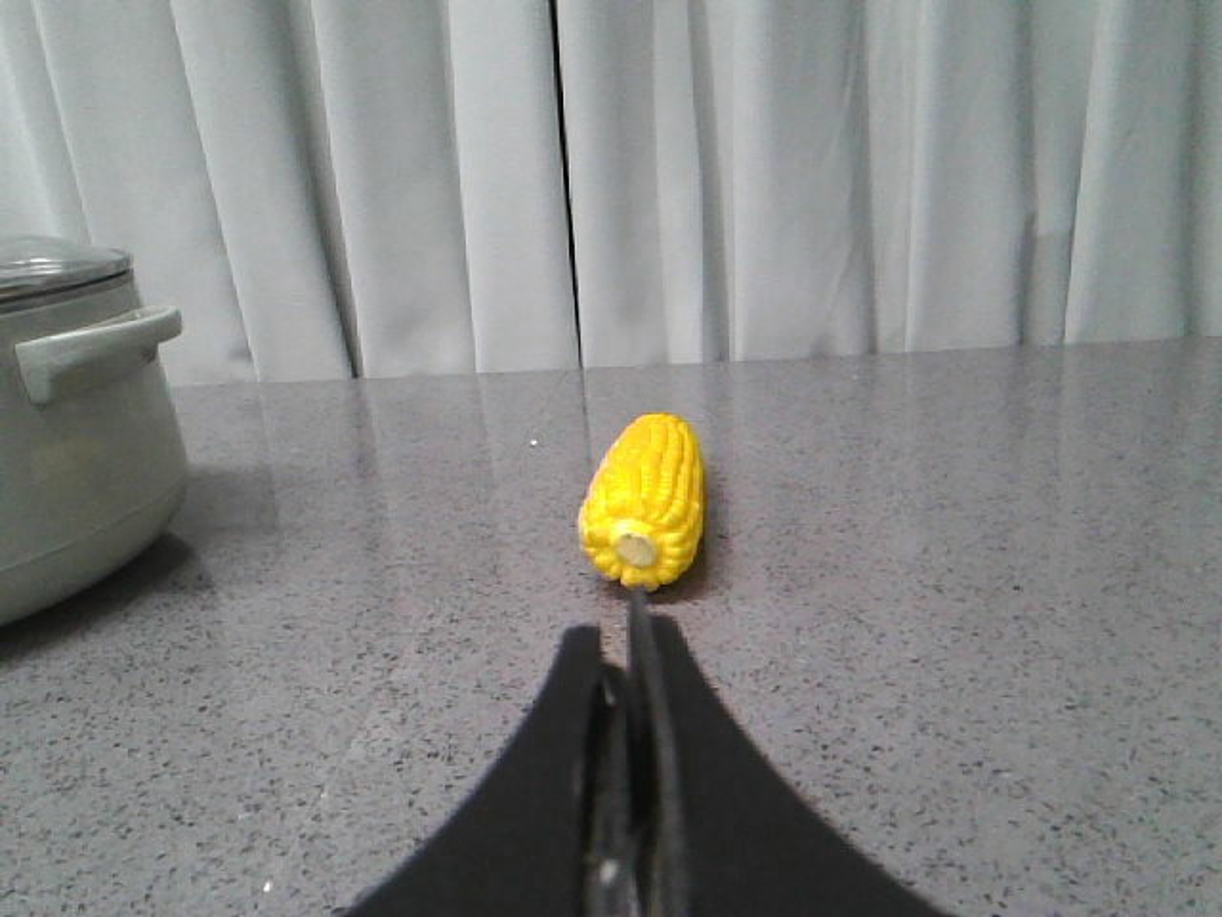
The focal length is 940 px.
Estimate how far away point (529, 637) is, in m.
0.365
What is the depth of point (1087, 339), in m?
0.752
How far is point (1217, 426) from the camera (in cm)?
54.5
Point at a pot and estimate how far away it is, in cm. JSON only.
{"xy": [90, 440], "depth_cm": 39.8}
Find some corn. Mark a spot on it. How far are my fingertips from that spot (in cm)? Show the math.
Where the fingertips would meet: at (629, 694), depth ≈ 11.7 cm
Corn: at (642, 511), depth ≈ 37.6 cm
Ahead = object depth - fingertip depth = 37.6 - 11.7 = 25.9 cm
Right of the fingertips ≈ 1.2 cm
Down from the fingertips ≈ -0.2 cm
Distance = √(ahead² + right² + down²) = √(25.9² + 1.2² + (-0.2)²) = 25.9 cm
